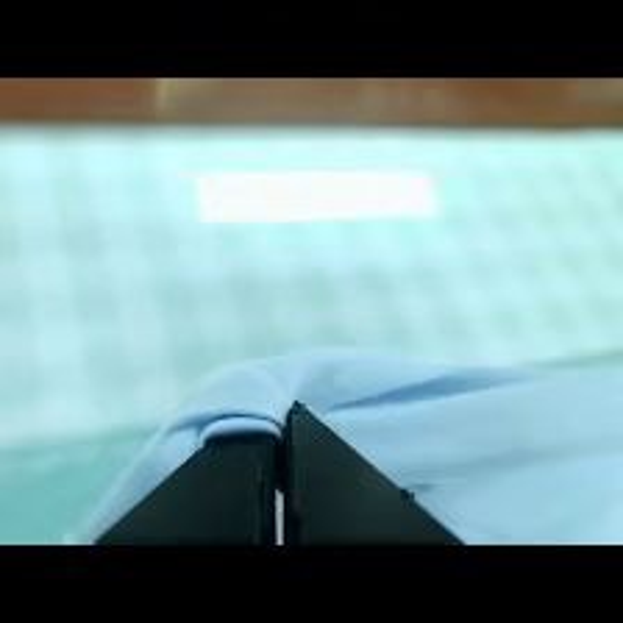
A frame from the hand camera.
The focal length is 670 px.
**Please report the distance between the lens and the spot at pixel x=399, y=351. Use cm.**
69.5

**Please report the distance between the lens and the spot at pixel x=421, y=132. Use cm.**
84.9

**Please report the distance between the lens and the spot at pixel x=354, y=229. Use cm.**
74.6

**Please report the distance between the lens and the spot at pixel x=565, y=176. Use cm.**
90.3

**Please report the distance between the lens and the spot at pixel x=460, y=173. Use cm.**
83.8

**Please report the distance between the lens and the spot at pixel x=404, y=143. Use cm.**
83.0

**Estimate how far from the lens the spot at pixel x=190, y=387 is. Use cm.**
59.7

